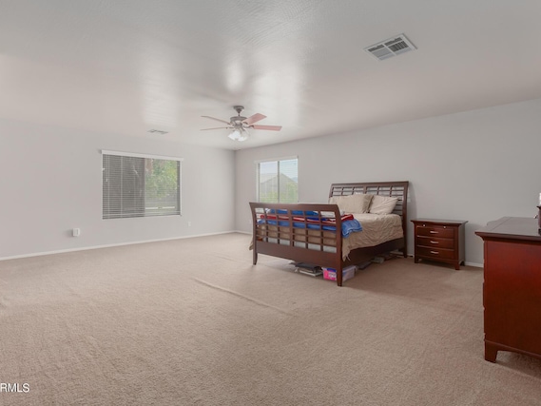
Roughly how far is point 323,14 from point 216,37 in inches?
35.7

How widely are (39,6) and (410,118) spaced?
17.1 feet

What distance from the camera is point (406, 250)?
5.41 meters

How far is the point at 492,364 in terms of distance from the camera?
6.52 ft

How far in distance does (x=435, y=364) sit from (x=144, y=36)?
11.0ft

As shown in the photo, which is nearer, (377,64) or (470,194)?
(377,64)

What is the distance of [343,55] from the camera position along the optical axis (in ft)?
9.18

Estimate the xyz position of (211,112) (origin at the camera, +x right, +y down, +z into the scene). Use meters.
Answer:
(-0.96, -1.47, 4.70)

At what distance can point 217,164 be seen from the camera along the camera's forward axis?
8.40 metres

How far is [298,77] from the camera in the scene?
3.31m

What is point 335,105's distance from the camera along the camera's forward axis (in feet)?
14.3

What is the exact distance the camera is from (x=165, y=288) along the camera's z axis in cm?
357

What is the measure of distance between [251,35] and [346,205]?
3.96 m

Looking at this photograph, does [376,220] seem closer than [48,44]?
No

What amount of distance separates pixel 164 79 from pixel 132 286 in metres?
2.56

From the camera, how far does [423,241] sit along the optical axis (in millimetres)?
4741

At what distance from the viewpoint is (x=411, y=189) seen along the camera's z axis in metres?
5.41

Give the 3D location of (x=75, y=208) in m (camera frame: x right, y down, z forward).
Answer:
(-3.99, 0.12, 5.87)

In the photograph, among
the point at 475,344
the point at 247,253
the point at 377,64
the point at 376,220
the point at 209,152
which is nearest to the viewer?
the point at 475,344

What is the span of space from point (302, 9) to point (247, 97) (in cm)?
199

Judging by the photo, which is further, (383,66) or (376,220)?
(376,220)

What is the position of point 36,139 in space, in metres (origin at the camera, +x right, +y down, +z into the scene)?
(-4.41, -1.20, 5.39)

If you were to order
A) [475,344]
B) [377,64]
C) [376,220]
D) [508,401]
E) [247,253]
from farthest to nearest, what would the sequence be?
1. [247,253]
2. [376,220]
3. [377,64]
4. [475,344]
5. [508,401]
